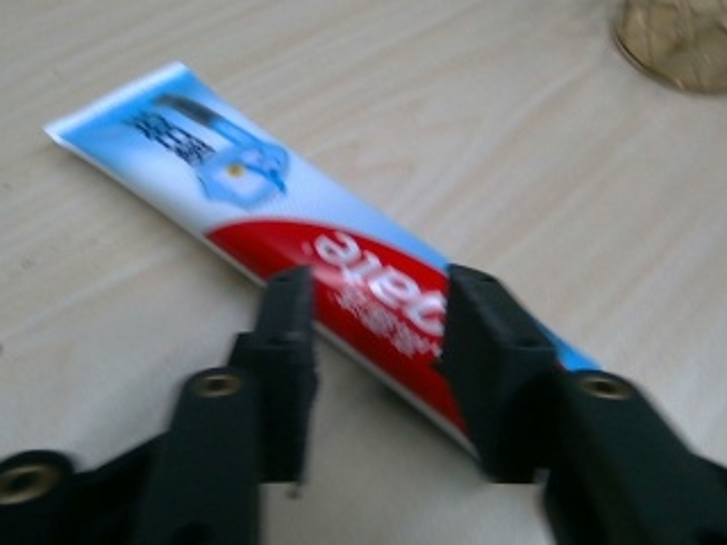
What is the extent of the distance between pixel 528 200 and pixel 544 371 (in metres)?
0.128

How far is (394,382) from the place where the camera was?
141mm

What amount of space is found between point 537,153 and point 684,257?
0.218ft

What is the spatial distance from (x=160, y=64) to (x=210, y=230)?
98 mm

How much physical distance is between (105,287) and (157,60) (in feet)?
0.350

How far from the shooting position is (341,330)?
5.65 inches

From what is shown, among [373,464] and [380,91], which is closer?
[373,464]

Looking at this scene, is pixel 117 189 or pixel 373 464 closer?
pixel 373 464

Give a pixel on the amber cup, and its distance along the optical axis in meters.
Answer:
(707,39), 0.214 meters

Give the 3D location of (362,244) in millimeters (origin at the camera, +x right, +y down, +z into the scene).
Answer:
(-1, -9, 149)

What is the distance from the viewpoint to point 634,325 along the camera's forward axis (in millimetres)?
171

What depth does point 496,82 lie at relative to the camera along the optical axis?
22.1cm

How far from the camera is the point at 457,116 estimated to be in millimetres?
207

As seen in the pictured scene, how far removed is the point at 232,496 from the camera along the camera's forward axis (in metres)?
0.050

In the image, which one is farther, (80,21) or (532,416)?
(80,21)

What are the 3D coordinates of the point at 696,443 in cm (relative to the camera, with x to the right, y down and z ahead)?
(10.1, 5.2, 15.4)

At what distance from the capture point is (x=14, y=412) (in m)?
0.131

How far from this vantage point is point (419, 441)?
0.143 metres
